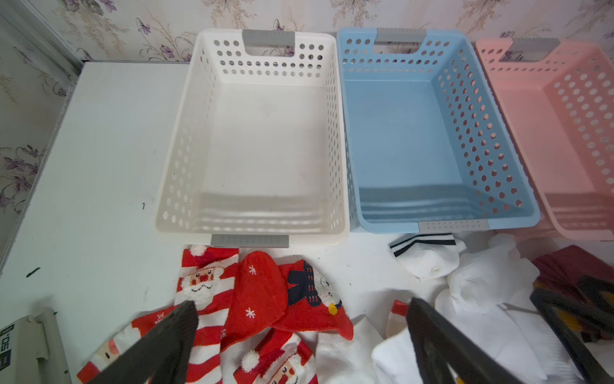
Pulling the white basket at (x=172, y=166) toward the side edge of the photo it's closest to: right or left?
Left

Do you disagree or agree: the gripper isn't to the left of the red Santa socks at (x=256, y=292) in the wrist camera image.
Agree

